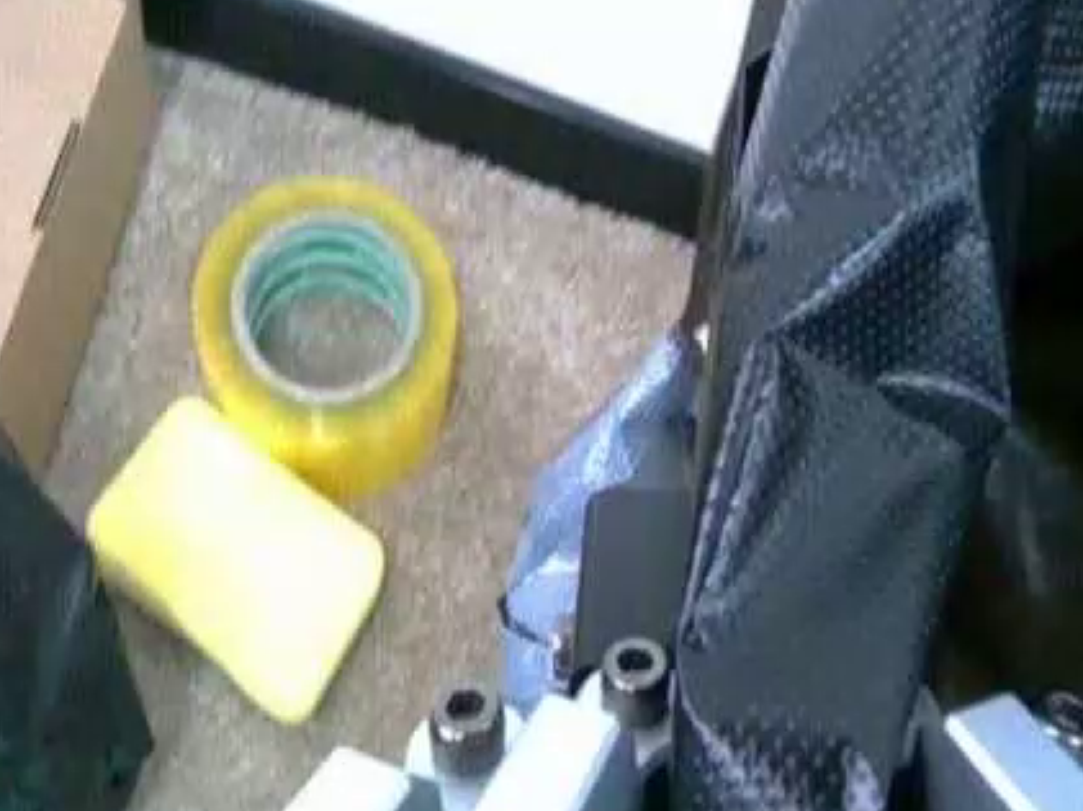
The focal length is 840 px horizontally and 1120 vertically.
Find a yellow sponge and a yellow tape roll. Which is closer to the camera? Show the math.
Yellow sponge: at (219, 541), depth ≈ 36.2 cm
Yellow tape roll: at (312, 233), depth ≈ 42.3 cm
Depths: 36.2 < 42.3
Closer to the camera: yellow sponge
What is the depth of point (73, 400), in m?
0.397
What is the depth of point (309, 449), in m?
0.386
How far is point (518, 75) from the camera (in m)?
0.476
